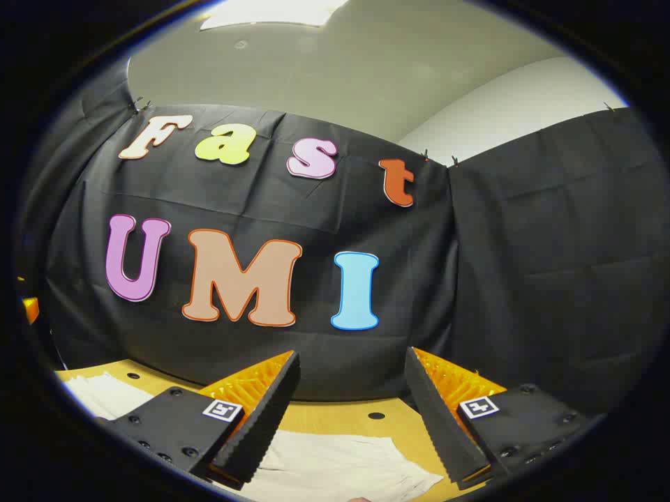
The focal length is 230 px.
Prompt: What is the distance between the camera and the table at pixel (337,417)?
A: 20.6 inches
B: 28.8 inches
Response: A

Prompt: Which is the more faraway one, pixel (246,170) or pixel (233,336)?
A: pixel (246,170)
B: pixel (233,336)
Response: A

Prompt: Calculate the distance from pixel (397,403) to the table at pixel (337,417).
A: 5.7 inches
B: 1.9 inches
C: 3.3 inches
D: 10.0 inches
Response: D

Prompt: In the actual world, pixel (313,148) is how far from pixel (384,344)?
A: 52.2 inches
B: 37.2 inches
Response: B

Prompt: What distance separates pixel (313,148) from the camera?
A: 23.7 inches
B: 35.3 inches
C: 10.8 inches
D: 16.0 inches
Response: B

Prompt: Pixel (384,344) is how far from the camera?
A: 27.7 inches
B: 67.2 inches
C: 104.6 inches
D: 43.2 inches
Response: A

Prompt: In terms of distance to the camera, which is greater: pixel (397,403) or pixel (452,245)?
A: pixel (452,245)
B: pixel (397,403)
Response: A

